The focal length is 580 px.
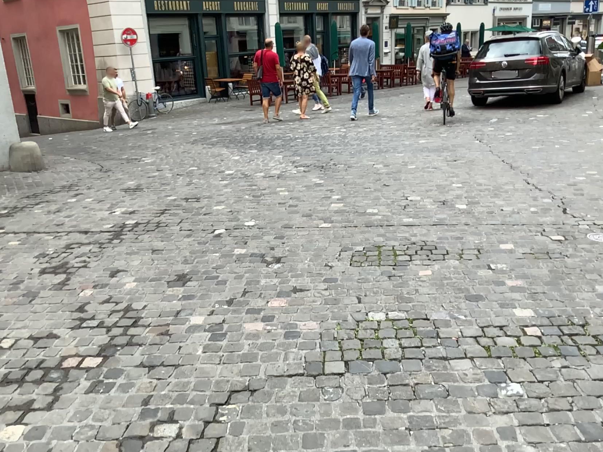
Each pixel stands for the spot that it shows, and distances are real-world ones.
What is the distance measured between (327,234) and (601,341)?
2180 millimetres

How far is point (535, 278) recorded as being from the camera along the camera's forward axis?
11.4ft

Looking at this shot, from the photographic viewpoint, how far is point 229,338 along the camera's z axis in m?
3.02

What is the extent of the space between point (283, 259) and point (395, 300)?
101cm

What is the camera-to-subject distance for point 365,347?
2857 millimetres

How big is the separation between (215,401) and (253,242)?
2.03 metres

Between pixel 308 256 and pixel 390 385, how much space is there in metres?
1.66

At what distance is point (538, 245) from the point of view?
13.2ft

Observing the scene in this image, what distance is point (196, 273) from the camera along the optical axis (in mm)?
3924

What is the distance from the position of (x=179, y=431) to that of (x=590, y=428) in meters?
1.56

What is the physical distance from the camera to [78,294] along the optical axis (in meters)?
3.69

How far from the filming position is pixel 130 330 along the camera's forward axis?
3185mm

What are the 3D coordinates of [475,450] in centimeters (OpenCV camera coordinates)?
(62, 81, 210)

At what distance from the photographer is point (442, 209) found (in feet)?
16.3

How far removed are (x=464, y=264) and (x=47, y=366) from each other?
8.26ft

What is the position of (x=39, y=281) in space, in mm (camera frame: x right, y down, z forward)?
(-1803, 381, 3962)

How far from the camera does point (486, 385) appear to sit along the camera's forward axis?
248cm

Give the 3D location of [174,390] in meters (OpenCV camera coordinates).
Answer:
(-0.57, 0.74, 2.60)
